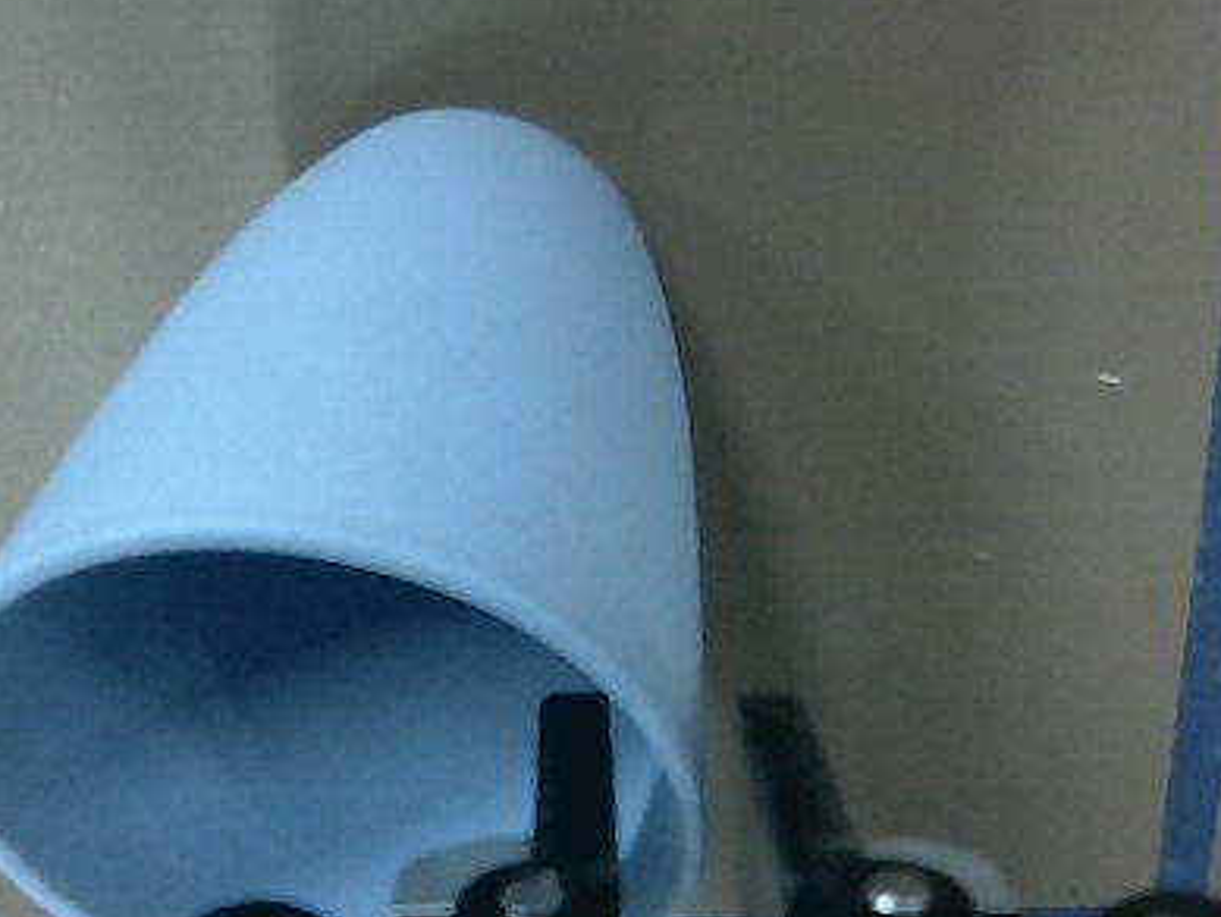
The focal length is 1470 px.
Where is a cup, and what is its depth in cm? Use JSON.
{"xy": [368, 513], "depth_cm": 13.8}
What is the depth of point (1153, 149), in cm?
22.1
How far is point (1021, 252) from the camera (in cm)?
22.8
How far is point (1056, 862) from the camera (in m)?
0.275
